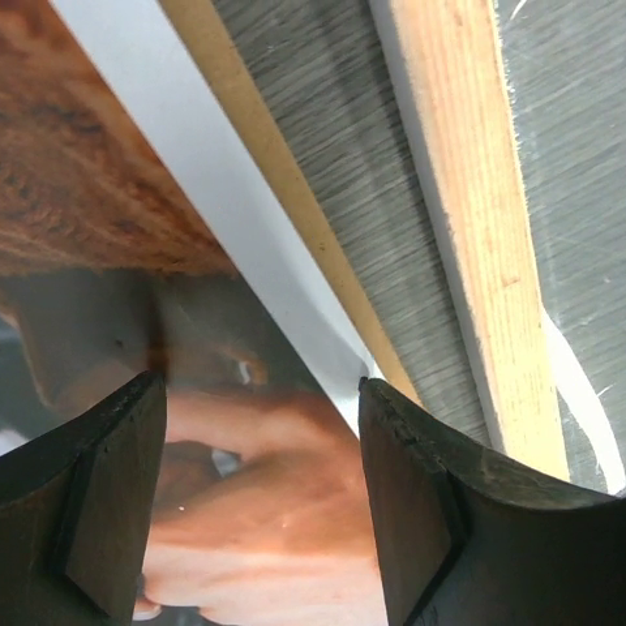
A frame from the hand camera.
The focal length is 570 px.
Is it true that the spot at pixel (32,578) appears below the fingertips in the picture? Yes.
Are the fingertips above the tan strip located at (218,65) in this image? No.
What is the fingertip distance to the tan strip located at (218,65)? Around 7.9 cm.
